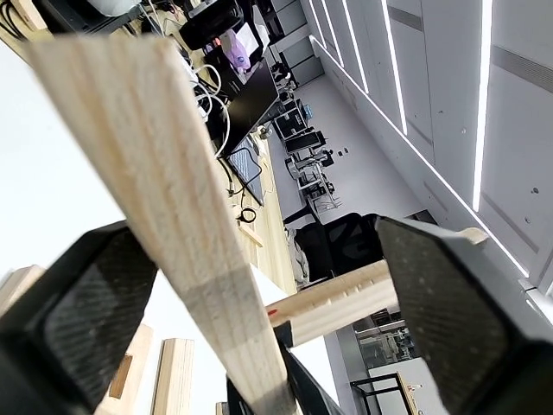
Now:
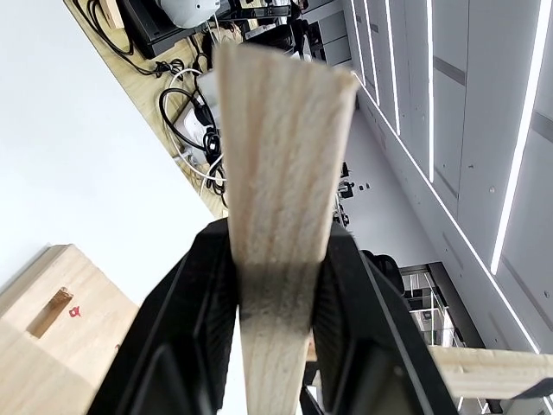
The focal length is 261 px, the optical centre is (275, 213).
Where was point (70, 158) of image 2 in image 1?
[15, 177]
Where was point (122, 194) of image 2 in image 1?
[81, 203]
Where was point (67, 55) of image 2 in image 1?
out of view
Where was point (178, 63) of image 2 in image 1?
hidden
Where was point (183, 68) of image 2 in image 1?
hidden
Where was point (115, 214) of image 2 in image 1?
[78, 226]
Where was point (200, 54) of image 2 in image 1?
hidden
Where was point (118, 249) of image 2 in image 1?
hidden
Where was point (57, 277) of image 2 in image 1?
hidden
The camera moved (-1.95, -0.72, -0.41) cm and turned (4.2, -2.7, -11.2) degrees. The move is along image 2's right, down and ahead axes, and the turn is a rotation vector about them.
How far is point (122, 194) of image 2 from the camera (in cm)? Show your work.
Match in image 1: (81, 203)
Lens distortion: small
With the camera's turn undone = (81, 203) rotated by (-4.2, 2.7, 11.2) degrees = (104, 187)
Disparity in x = 104 - 122 = -18 px
Pixels from centre = 104 - 275 = -171 px
Depth = (focal length × move right - pixels from centre × move ahead) / disparity = (261 × (-1.95) - (-171) × (-0.41)) / (-18) = (-508.95 - 70.11) / (-18) = -579.06 / (-18) = 32.2 cm
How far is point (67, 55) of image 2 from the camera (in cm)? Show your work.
Match in image 1: out of view, so can't triangulate
Estimated depth ≈ 30.1 cm
